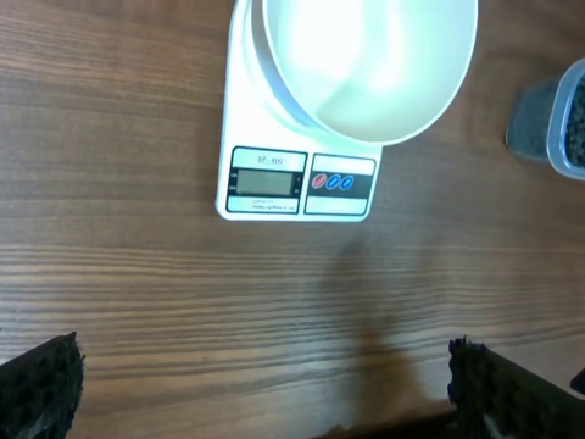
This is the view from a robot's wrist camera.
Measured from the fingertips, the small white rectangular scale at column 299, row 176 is 0.258 metres away.
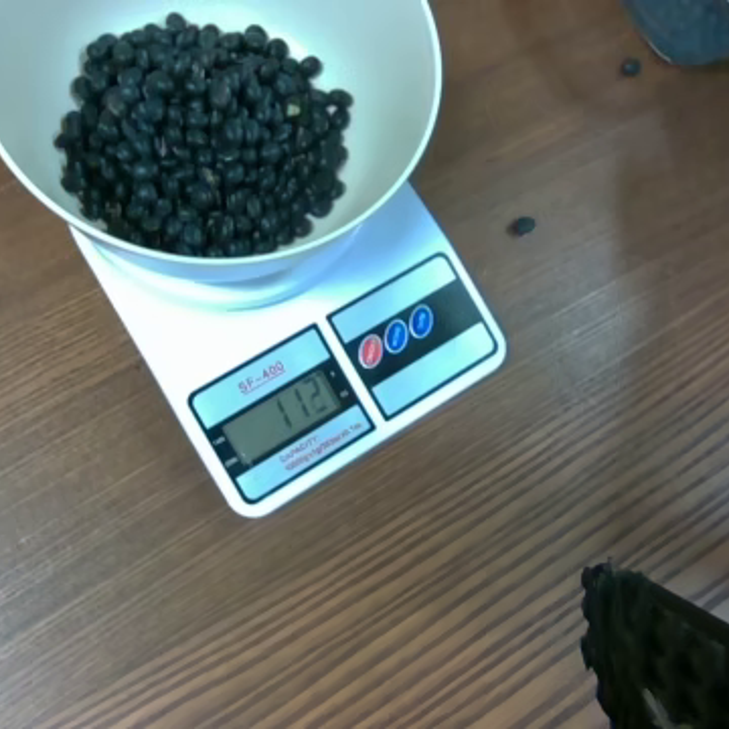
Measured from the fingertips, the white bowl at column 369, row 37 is 0.252 metres away.
